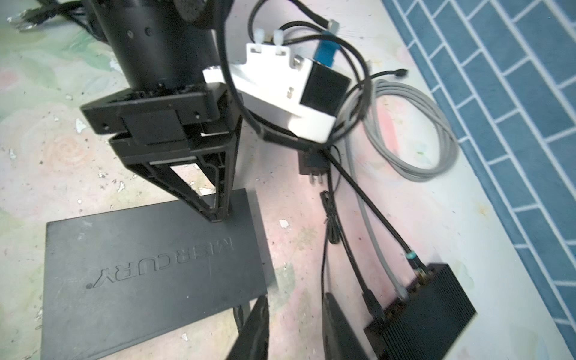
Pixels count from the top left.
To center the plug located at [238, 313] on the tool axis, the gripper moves 5.1 cm left and 10.2 cm down.
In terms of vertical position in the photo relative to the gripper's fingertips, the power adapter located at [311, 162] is further up.
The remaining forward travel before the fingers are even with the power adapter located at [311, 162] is 17.8 cm.
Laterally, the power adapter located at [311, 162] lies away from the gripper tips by 2.6 cm right.
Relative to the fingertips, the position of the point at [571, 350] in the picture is lower.
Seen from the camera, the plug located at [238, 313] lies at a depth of 19.6 cm.
